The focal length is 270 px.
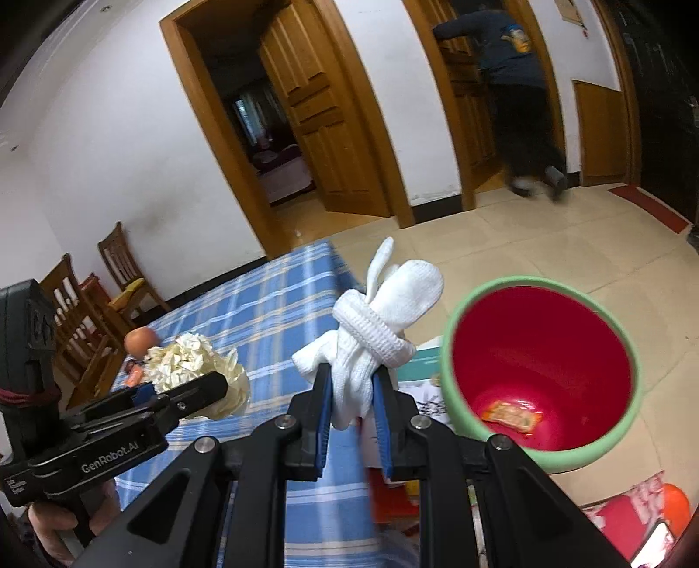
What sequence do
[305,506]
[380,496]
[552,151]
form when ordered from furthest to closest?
[552,151] > [380,496] > [305,506]

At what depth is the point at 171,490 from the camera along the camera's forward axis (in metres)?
0.045

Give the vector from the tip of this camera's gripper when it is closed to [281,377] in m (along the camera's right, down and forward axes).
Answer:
(-0.077, 0.044, 0.152)

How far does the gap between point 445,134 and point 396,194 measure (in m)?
0.490

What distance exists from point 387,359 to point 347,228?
1.898 m

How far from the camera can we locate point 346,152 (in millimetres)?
1671

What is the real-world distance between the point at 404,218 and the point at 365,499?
161.9 cm

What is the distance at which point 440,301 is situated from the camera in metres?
1.058

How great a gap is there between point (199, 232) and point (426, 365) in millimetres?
1667

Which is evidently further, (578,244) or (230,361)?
(578,244)

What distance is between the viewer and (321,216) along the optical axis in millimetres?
2320

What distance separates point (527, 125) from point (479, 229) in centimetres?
106.5

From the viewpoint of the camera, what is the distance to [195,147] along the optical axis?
3.929 ft

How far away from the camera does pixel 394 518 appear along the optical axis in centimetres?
30.9

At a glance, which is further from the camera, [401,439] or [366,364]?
[366,364]

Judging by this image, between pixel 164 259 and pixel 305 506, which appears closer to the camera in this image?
pixel 305 506

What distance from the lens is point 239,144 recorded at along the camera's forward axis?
1.390 metres

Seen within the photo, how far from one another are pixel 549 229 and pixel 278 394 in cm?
157.6

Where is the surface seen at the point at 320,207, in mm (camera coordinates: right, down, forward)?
(-301, -957, 2531)

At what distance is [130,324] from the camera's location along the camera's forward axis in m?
1.307

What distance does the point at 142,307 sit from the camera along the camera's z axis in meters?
1.826

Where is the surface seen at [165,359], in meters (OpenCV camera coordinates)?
(-0.126, 0.038, 0.149)

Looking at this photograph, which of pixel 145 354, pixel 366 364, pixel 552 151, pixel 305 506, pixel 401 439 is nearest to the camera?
pixel 401 439

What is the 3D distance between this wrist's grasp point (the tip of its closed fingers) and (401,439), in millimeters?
59

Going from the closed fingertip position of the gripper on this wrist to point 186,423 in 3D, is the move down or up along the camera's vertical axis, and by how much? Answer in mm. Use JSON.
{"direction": "down", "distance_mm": 115}

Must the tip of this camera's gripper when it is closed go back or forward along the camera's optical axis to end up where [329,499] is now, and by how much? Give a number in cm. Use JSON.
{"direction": "forward", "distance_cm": 3.7}

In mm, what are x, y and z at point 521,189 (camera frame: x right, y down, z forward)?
(1232, -819, 1513)
